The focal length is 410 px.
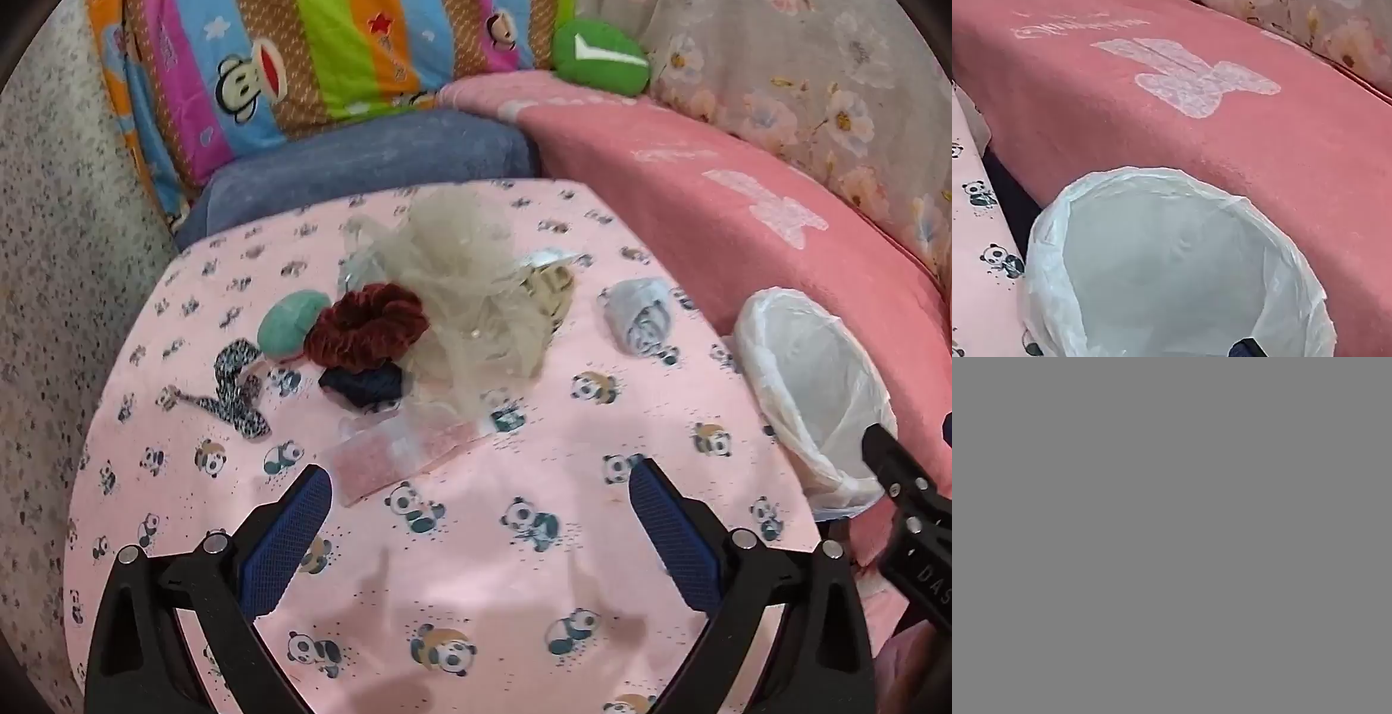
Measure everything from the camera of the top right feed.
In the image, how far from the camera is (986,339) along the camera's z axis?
22.9 cm

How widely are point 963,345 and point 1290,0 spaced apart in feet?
3.353

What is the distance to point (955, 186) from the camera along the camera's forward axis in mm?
332

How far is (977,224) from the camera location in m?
0.306

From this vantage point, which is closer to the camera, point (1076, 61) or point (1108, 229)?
point (1108, 229)

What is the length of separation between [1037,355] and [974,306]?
56 mm

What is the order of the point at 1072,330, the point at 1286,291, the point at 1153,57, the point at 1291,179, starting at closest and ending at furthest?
the point at 1072,330
the point at 1286,291
the point at 1291,179
the point at 1153,57

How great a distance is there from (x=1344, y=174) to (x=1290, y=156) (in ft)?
0.264

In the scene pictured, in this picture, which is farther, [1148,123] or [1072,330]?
[1148,123]

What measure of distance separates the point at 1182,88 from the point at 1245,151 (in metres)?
0.129

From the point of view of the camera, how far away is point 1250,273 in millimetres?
412

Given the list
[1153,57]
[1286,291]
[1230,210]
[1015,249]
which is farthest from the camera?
[1153,57]

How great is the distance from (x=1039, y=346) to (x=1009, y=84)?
0.460 metres

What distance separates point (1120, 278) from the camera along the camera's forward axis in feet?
1.467

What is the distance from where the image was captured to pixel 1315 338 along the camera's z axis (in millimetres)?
314

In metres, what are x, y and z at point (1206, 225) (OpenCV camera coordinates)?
(0.035, 0.046, 0.422)

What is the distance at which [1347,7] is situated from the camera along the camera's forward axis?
871 mm

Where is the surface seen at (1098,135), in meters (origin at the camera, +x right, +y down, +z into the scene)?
(-0.088, -0.053, 0.505)

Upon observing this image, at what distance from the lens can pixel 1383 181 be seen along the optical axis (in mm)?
526

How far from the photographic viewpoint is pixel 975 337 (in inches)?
8.95

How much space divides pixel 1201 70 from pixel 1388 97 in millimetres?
540

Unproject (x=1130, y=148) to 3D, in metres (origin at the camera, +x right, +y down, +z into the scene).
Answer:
(-0.047, -0.034, 0.480)
